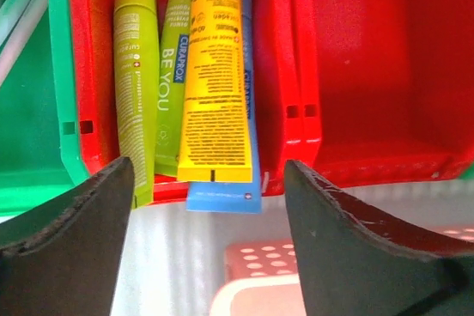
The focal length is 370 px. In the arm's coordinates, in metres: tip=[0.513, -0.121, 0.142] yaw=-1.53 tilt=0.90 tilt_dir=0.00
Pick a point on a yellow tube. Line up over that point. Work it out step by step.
Yellow tube: pixel (215, 157)
Spot straight below the gripper: (203, 157)
Error right in the picture: about 0.006 m
Error up in the picture: about 0.000 m
Picture right, in the arm's axes = (cos(yaw), sin(yaw)) = (cos(-1.53), sin(-1.53)) = (0.041, -0.999)
Picture up, in the arm's axes = (-sin(yaw), cos(yaw)) = (0.999, 0.041)
Move = error right * picture right + error up * picture up = 0.006 * (0.041, -0.999) + 0.000 * (0.999, 0.041) = (0.000, -0.006) m
Goal = tip + move = (0.513, -0.121) + (0.000, -0.006) = (0.513, -0.127) m
Length of the move = sqrt(0.000^2 + (-0.006)^2) = 0.006 m
Lined up to begin with (within 0.02 m)? 0.006 < 0.02, so yes
